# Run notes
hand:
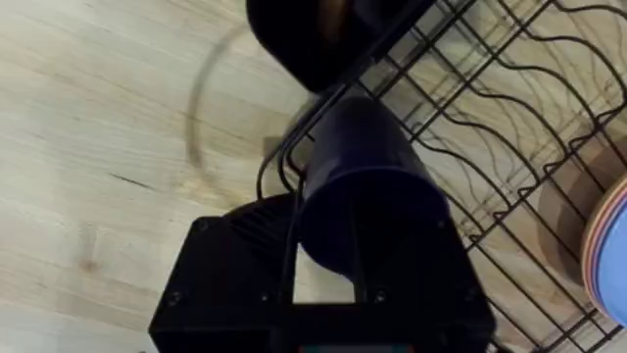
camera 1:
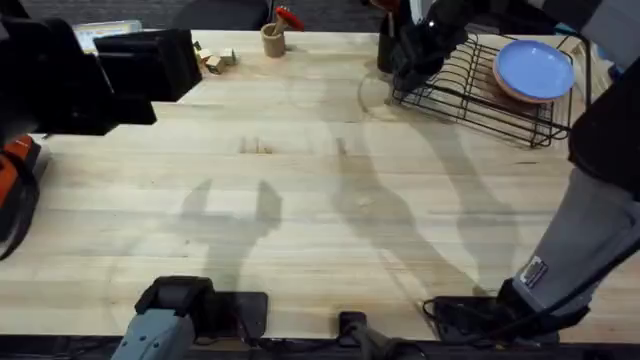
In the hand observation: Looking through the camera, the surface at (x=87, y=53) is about 25.5 cm away.
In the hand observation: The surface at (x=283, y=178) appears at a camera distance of 28.9 cm.
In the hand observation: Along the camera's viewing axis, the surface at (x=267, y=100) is 27.7 cm out.
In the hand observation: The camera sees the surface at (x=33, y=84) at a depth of 25.7 cm.
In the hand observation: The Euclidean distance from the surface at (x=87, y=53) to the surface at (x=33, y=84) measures 4.6 cm.
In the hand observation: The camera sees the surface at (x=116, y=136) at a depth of 27.3 cm.
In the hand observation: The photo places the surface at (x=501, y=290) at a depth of 34.9 cm.
